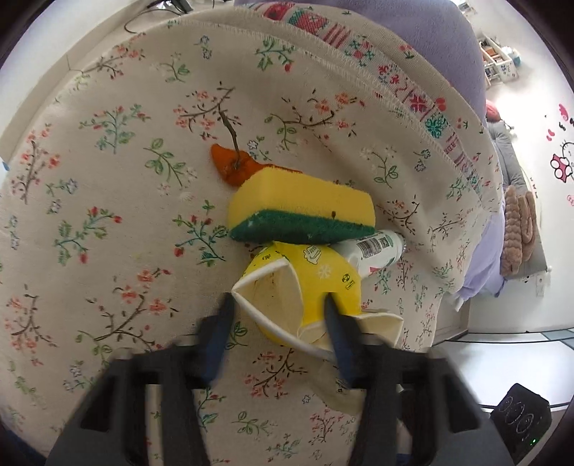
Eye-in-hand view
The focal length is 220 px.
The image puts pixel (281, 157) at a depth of 171 mm.
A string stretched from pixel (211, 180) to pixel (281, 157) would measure 62 mm.
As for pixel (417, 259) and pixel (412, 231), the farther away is pixel (417, 259).
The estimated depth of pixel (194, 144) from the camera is 138 mm.
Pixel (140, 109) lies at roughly 116 mm from the camera.
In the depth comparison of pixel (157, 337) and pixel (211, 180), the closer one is pixel (157, 337).
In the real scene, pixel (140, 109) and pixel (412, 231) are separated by 262 mm, point to point.
